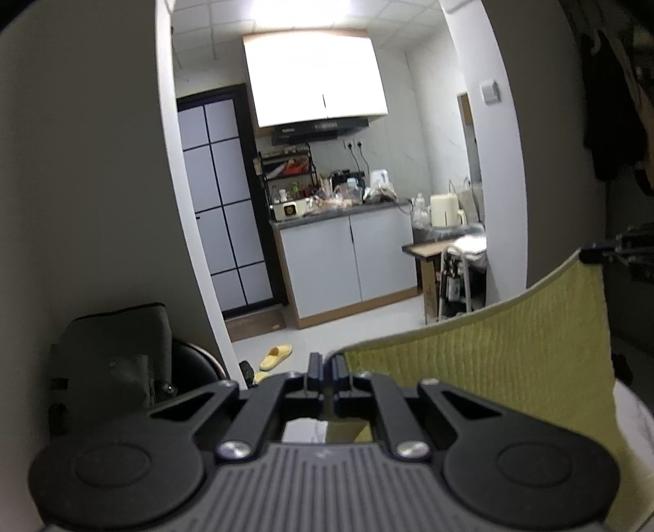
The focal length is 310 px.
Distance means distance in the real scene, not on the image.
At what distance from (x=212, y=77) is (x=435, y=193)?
2274 millimetres

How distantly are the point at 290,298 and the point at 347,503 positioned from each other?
2269mm

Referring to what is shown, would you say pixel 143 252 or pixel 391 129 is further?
pixel 391 129

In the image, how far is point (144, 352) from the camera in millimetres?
569

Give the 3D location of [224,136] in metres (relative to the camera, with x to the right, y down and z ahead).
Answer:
(-0.815, -1.245, 2.161)

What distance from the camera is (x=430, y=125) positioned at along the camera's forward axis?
2.389 metres

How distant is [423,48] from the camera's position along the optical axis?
6.557 ft

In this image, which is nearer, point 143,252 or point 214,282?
point 143,252

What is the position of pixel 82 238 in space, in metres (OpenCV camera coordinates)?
(-0.627, -0.128, 0.590)

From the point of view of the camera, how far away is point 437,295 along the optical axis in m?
1.635

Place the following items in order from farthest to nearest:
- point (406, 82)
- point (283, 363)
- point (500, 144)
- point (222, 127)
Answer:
point (406, 82) > point (222, 127) > point (283, 363) > point (500, 144)

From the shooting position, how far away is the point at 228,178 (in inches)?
89.53

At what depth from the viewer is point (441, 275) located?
4.690 feet

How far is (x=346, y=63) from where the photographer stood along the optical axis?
1817mm

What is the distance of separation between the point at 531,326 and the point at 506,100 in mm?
1135

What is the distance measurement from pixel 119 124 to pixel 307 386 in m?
0.802

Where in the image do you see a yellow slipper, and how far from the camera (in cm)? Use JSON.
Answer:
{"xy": [277, 355], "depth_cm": 185.4}

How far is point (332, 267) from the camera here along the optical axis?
7.009ft
